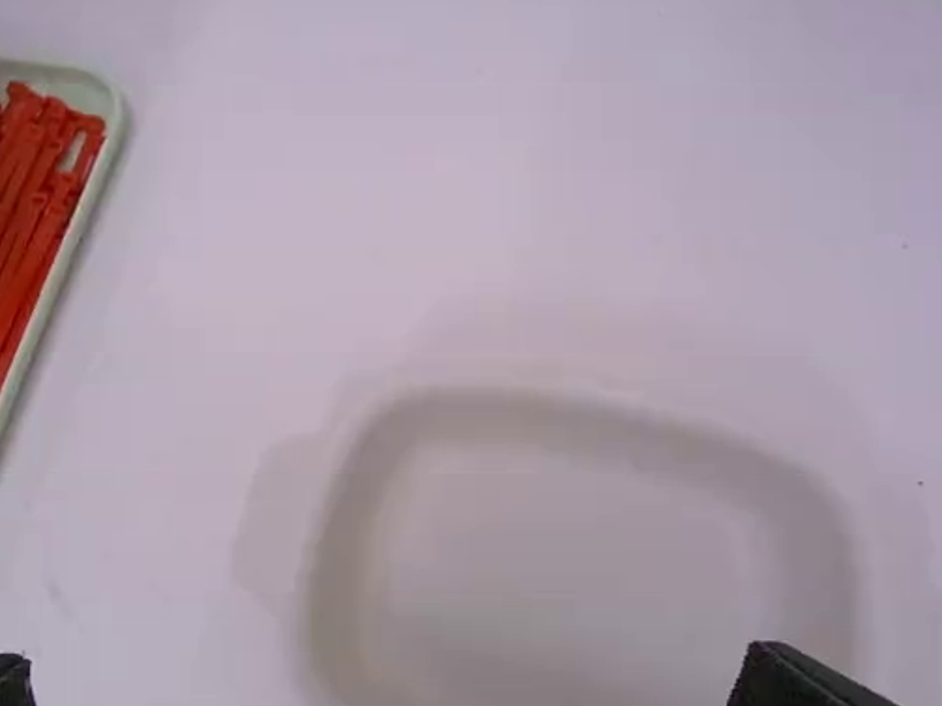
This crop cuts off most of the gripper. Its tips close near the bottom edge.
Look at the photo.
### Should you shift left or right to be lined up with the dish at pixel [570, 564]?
right

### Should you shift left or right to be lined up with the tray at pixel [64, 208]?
left

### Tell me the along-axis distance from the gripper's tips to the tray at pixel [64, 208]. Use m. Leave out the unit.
0.287

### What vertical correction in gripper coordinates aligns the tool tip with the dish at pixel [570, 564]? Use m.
down 0.103

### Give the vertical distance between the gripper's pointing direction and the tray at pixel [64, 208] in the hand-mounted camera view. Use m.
up 0.012

